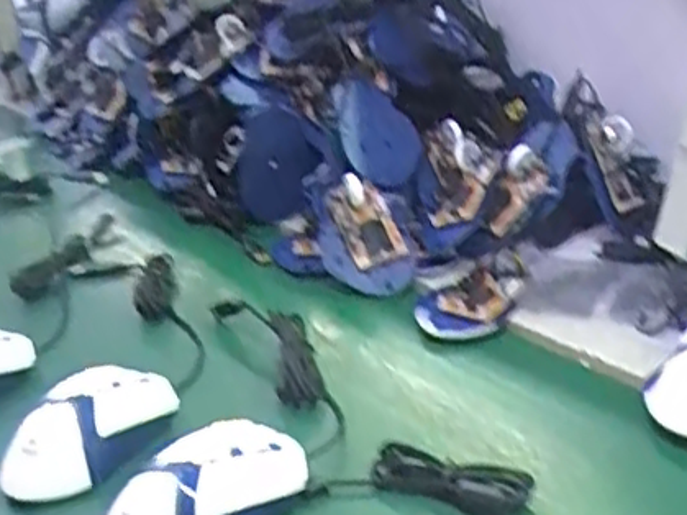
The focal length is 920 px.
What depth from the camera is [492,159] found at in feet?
2.82

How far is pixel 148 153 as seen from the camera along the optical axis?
128.1 centimetres

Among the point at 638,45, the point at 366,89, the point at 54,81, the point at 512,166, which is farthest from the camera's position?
the point at 54,81

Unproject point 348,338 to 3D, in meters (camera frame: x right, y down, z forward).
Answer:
(0.004, 0.070, 0.792)

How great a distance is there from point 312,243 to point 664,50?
19.35 inches

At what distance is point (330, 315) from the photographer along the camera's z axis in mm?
818

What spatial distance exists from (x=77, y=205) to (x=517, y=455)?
0.84 meters

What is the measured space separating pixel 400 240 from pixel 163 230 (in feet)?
1.22

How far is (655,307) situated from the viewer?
700mm

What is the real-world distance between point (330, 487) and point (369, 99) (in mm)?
512

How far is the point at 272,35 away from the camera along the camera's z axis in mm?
1093

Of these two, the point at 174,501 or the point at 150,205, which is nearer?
the point at 174,501

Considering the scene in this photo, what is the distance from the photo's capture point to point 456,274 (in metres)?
0.79

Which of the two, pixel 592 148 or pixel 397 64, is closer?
pixel 592 148

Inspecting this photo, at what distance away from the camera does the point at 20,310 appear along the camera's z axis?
0.89 metres

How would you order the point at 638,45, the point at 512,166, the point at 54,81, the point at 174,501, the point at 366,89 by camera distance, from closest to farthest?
the point at 174,501
the point at 512,166
the point at 366,89
the point at 638,45
the point at 54,81

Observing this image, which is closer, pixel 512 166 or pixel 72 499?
pixel 72 499

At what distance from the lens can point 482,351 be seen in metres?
0.69

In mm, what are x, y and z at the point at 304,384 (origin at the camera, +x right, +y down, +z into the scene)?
(-29, 92, 671)

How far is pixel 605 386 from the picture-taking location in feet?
2.06

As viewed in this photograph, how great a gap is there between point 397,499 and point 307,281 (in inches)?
12.50

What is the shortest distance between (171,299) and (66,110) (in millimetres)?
736

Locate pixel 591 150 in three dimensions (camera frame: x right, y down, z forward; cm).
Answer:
(23.7, -10.3, 87.0)
